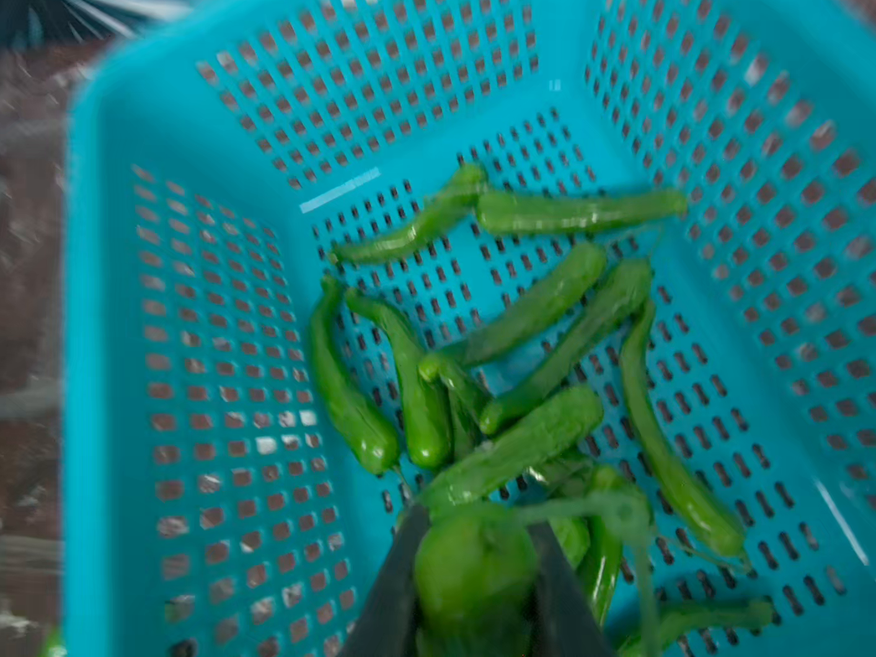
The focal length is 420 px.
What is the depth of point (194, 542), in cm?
14.2
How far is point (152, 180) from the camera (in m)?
0.194
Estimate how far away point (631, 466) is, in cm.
19.3
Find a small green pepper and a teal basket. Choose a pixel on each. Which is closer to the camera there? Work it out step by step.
Small green pepper: at (368, 433), depth ~ 19.8 cm
Teal basket: at (608, 56), depth ~ 22.9 cm
Depths: 19.8 < 22.9
Closer to the camera: small green pepper
